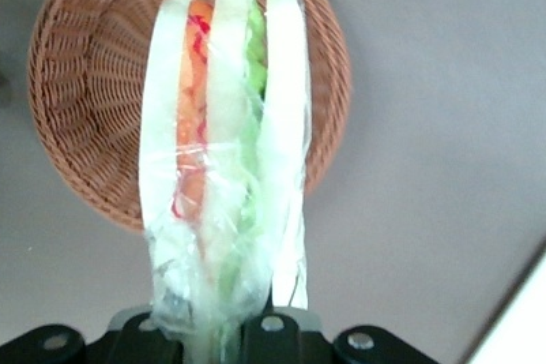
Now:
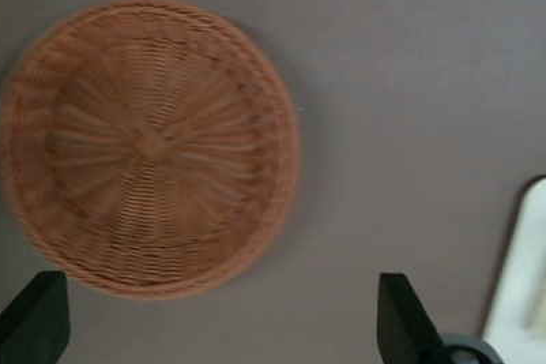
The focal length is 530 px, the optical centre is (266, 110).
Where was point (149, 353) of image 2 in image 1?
[126, 287]
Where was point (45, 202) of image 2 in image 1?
[68, 106]
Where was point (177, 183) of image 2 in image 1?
hidden
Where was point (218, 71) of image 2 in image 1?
hidden
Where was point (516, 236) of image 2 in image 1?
[529, 281]
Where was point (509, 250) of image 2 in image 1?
[517, 292]
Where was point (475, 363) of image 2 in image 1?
on the gripper
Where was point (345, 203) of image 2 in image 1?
[368, 197]
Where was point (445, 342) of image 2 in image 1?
on the gripper
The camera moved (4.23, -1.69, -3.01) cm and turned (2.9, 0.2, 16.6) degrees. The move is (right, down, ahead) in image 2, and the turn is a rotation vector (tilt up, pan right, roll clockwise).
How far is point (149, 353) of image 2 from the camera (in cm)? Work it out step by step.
In image 1: (126, 287)
Lens distortion: small
With the camera's turn undone = (126, 287) rotated by (-2.9, -0.2, -16.6) degrees = (183, 351)
Shift in x = 183 - 149 = 34 px
Pixels from centre = 183 - 266 = -83 px
Depth = (focal length * move right - pixels from centre * move ahead) / shift = (530 * 4.23 - (-83) * (-3.01)) / 34 = (2241.9 - 249.83) / 34 = 1992.07 / 34 = 58.6 cm
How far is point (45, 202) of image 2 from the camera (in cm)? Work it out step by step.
In image 1: (68, 106)
Lens distortion: small
With the camera's turn undone = (68, 106) rotated by (-2.9, -0.2, -16.6) degrees = (76, 190)
Shift in x = 76 - 45 = 31 px
Pixels from centre = 76 - 266 = -190 px
Depth = (focal length * move right - pixels from centre * move ahead) / shift = (530 * 4.23 - (-190) * (-3.01)) / 31 = (2241.9 - 571.9) / 31 = 1670 / 31 = 53.9 cm
